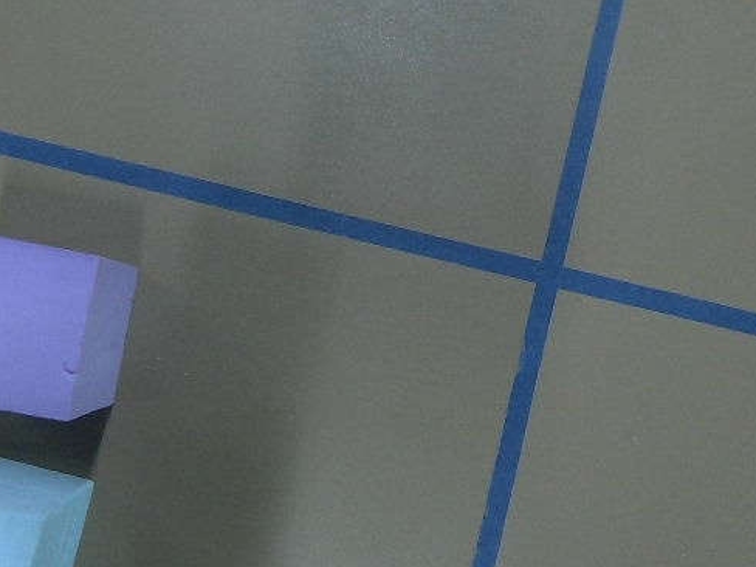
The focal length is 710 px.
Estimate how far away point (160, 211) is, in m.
0.321
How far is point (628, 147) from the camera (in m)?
0.330
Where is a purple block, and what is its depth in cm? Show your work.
Pixel: (17, 327)
Endpoints: (2, 409), (34, 243)
Apparent size = sqrt((34 - 2)^2 + (409 - 243)^2) = 169 px
Physical size ≈ 6.0 cm
Distance = focal length * physical size / apparent size = 710 * 6.0 / 169 = 25.2 cm
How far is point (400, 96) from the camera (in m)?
0.327
